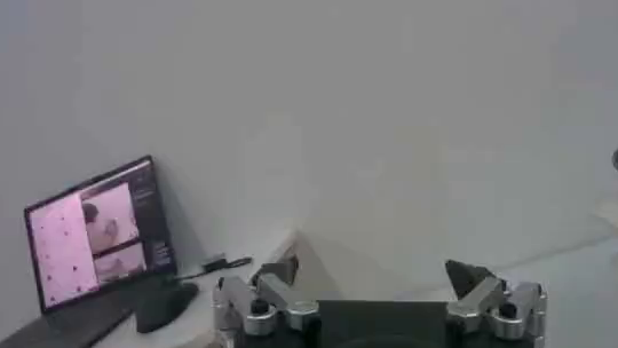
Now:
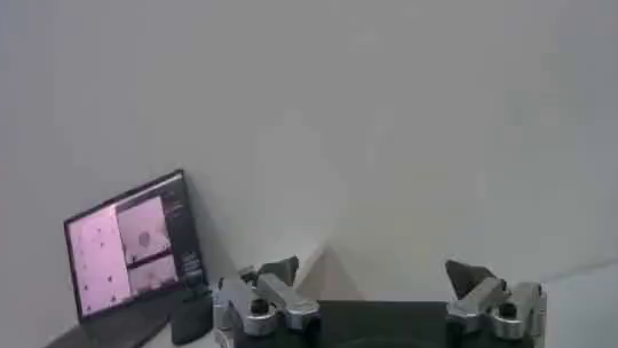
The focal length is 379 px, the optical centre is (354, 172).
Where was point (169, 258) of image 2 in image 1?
[138, 246]
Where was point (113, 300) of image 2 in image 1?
[78, 290]
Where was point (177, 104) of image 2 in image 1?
[145, 88]
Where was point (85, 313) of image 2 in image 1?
[48, 303]
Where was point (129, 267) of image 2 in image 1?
[95, 256]
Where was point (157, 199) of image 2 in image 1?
[124, 186]
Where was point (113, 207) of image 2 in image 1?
[78, 195]
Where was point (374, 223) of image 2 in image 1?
[347, 210]
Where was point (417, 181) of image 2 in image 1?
[389, 168]
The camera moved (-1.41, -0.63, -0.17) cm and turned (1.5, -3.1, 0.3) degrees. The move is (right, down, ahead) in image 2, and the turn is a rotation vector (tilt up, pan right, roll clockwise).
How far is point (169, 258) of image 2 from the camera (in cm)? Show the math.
In image 1: (138, 246)
Lens distortion: small
Corrected for the turn = (138, 246) rotated by (-1.5, 3.1, -0.3) degrees = (164, 255)
Disparity in x = 164 - 169 = -5 px, too small to triangulate
Depth ≈ 80.0 cm
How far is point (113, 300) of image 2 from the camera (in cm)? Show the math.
In image 1: (78, 290)
Lens distortion: small
Corrected for the turn = (78, 290) rotated by (-1.5, 3.1, -0.3) degrees = (107, 298)
Disparity in x = 107 - 113 = -6 px, too small to triangulate
Depth ≈ 83.6 cm
